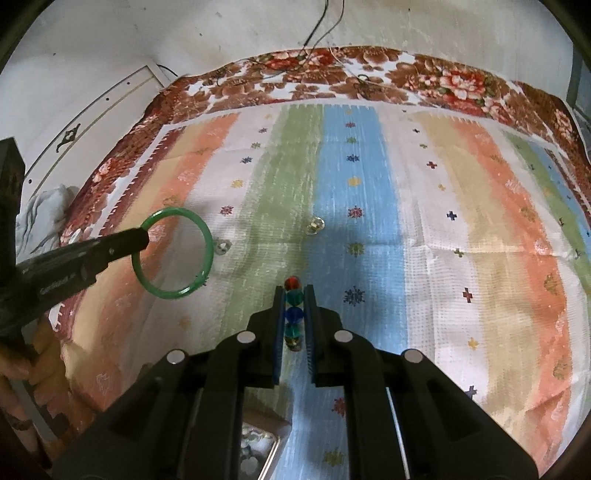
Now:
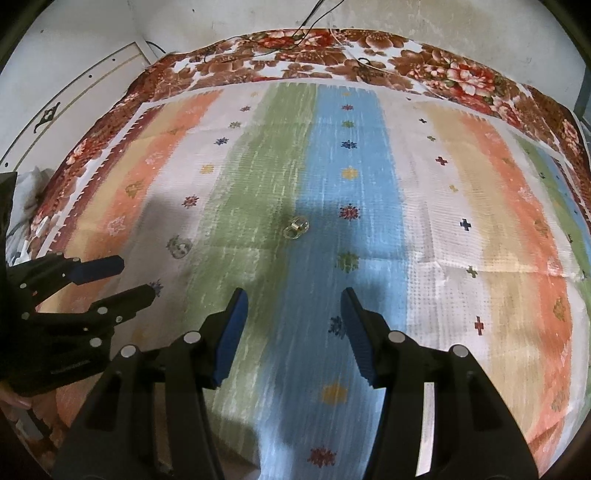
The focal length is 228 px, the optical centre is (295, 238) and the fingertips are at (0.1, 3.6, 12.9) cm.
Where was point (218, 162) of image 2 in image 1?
[245, 178]
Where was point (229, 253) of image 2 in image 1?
[263, 248]
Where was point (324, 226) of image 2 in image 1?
[336, 224]
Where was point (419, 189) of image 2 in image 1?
[412, 190]
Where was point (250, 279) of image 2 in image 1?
[282, 266]
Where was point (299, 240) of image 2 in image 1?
[317, 235]
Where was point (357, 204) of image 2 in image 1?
[361, 205]
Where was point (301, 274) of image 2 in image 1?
[321, 260]
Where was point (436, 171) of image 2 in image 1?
[427, 174]
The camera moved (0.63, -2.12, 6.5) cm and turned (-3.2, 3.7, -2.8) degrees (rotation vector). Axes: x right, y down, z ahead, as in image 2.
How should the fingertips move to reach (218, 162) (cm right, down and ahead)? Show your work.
In image 1: (245, 178)
Lens distortion: too large to triangulate
Depth ≈ 29.8 cm
Right of the camera ≈ -11.0 cm
Down from the camera ≈ -10.9 cm
Offset = (right, down, depth) − fingertips = (-11.0, -10.9, 29.8) − (0.1, 3.6, 12.9) = (-11.1, -14.5, 16.9) cm
Between the fingers? no
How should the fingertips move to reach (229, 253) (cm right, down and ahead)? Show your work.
In image 1: (263, 248)
Lens distortion: small
Corrected for the turn = (263, 248) rotated by (3.2, -3.7, 2.8) degrees = (248, 233)
Shift in y = 233 − 253 = -20 px
Pixels from centre = 233 − 238 = -5 px
Depth = (focal length × move down − pixels from centre × move ahead) / shift = (228 × (-2.12) − (-5) × 6.5) / (-20) = (-483.36 − (-32.5)) / (-20) = -450.86 / (-20) = 22.5 cm
Right of the camera ≈ -6.7 cm
Down from the camera ≈ 1.5 cm
Offset = (right, down, depth) − fingertips = (-6.7, 1.5, 22.5) − (0.1, 3.6, 12.9) = (-6.8, -2.1, 9.6) cm
Between the fingers? no
